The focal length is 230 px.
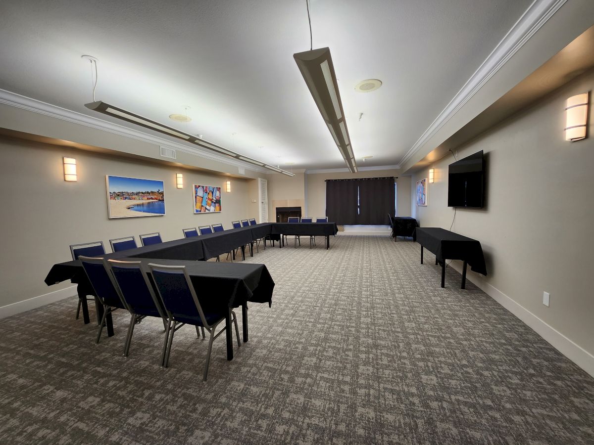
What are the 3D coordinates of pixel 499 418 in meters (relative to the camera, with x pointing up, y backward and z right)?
(-1.19, -1.40, 1.23)

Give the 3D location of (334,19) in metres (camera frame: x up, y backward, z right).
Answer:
(1.62, -1.83, 0.30)

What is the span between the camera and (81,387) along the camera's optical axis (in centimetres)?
171

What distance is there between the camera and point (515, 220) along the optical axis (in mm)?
2711

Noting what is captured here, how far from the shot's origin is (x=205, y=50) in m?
2.16

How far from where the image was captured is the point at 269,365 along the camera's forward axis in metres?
1.92

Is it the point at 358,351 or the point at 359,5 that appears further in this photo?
the point at 358,351

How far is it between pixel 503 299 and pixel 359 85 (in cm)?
329

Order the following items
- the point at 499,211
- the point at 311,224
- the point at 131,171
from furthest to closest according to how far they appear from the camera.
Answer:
the point at 311,224, the point at 131,171, the point at 499,211

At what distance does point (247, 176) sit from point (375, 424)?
25.6 feet

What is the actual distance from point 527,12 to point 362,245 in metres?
6.06

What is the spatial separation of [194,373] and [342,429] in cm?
119

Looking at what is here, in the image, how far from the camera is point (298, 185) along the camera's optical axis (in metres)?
9.72

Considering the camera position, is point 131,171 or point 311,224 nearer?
point 131,171

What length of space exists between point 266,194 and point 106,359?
820 cm

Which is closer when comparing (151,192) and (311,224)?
(151,192)

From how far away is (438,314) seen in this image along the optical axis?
273 centimetres

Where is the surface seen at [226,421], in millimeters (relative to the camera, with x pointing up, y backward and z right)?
(-1234, -1428, -437)

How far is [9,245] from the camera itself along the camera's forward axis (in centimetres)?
303

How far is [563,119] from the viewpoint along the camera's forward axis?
6.70 ft

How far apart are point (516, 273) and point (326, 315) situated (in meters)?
2.28

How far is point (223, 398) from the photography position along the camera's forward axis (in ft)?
5.25

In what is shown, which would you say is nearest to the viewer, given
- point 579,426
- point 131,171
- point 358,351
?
point 579,426
